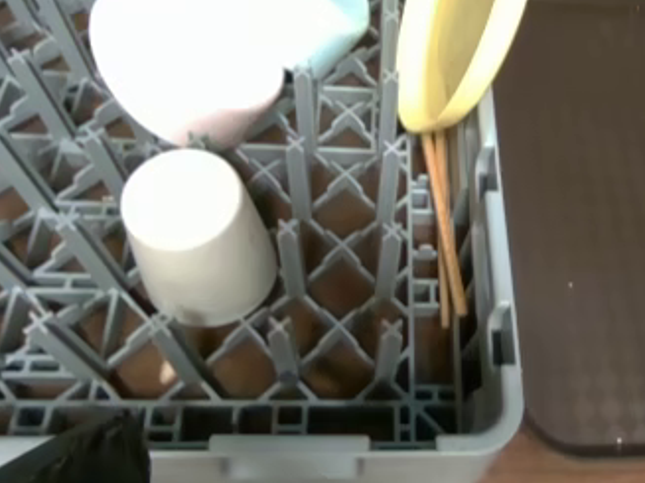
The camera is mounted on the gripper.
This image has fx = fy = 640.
Question: Distance between the surface at (419,273) and the surface at (223,24) please
Answer in centimeters. Just the number.
Answer: 19.4

Question: How far is the surface at (340,261) from where the picture was taken? Answer in centimeters. Just the number.
Answer: 41.7

Question: Depth to the surface at (644,444), please. Answer in centimeters. Just the number.
Answer: 36.0

Question: For the surface at (81,40) and the surface at (330,282), how much farther from the camera is the first? Answer in centimeters. Just the number.
Answer: 6.6

Question: camera to the surface at (359,14) distance pls
Answer in centimeters. Just the number.
Answer: 43.0

Question: The surface at (81,40) and the surface at (359,14): distance? Answer in centimeters. Just the number.
Answer: 19.7

